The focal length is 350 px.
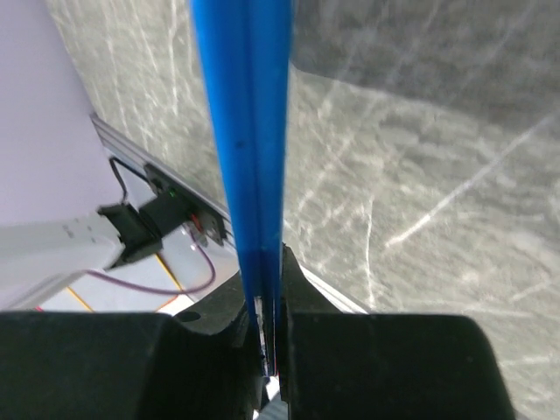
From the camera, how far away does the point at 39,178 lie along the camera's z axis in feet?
2.17

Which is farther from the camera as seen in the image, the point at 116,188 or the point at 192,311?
the point at 116,188

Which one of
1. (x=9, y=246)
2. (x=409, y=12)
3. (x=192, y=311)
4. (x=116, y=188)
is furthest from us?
(x=116, y=188)

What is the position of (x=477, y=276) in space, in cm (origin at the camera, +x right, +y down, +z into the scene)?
(13.4, 4.8, 23.9)

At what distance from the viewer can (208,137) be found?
1.295 ft

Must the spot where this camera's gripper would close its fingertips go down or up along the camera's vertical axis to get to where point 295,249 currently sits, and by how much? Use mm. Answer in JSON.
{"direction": "down", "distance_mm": 30}

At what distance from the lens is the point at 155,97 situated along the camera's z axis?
43.2 cm

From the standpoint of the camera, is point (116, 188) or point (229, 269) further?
point (116, 188)

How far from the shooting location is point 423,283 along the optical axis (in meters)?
0.28

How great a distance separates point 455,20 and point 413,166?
0.09 meters

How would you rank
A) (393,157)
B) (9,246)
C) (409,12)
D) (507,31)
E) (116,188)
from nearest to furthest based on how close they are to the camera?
(507,31) < (409,12) < (393,157) < (9,246) < (116,188)

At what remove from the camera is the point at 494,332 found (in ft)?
0.84

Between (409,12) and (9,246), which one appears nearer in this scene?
(409,12)

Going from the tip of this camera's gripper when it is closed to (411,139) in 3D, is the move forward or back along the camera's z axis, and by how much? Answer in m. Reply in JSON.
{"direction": "forward", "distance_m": 0.065}

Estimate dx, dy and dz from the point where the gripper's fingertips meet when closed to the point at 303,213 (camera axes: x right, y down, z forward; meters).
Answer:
(0.022, -0.013, 0.199)

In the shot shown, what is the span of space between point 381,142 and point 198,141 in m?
0.26

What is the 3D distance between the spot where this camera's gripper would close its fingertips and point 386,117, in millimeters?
124

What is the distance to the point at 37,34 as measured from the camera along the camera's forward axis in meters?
0.55

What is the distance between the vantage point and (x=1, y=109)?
0.56m

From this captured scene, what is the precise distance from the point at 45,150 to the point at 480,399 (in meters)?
0.79

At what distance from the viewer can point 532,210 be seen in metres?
0.19

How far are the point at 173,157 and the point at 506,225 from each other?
0.43 meters

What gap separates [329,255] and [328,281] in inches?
1.79

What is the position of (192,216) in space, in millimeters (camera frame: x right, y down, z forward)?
(-151, 13, 548)

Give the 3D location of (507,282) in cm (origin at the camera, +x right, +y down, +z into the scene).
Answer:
(14.6, 4.9, 22.4)

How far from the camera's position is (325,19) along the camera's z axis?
0.21m

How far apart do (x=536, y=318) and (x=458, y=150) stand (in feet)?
0.42
